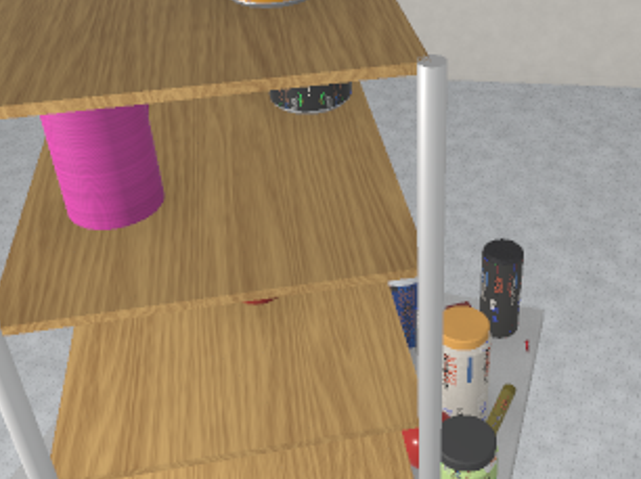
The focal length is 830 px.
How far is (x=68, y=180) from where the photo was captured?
22.85 inches

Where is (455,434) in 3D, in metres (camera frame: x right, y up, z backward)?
(0.138, -0.198, -0.846)

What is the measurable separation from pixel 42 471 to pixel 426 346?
10.83 inches

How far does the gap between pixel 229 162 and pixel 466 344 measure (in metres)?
0.38

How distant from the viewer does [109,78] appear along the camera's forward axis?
1.501 ft

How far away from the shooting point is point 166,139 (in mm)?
700

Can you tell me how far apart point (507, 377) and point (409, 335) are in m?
0.14

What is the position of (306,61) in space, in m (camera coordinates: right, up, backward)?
(-0.007, 0.100, -0.460)

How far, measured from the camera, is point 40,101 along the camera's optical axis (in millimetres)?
440

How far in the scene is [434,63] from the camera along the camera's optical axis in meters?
0.45

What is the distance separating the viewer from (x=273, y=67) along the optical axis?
45.6 centimetres

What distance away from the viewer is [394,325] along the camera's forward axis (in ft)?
2.33

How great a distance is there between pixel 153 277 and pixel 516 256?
23.67 inches

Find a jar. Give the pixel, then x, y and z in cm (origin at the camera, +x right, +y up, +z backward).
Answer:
[466,362], at (16.2, -13.7, -91.8)

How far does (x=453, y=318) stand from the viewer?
0.93m
